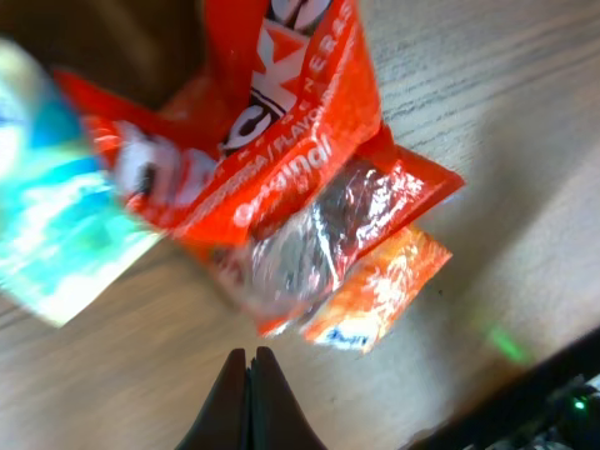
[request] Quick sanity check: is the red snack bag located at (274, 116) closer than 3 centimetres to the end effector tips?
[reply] No
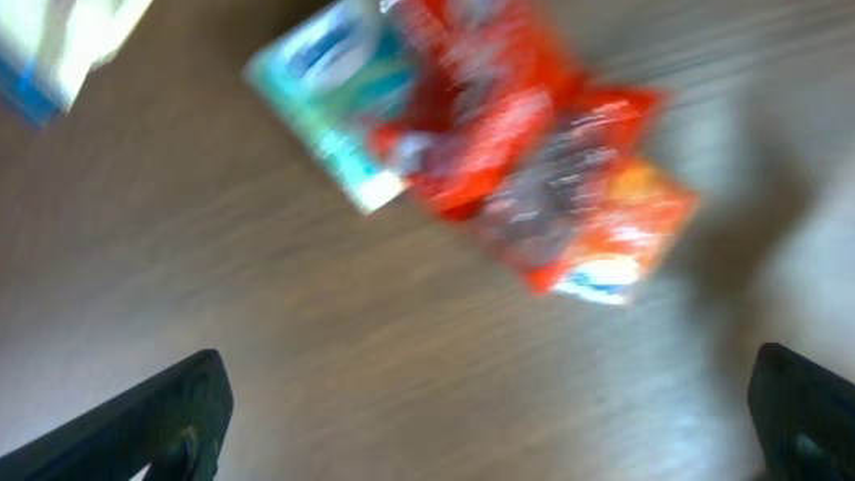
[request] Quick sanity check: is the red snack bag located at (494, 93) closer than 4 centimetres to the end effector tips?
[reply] No
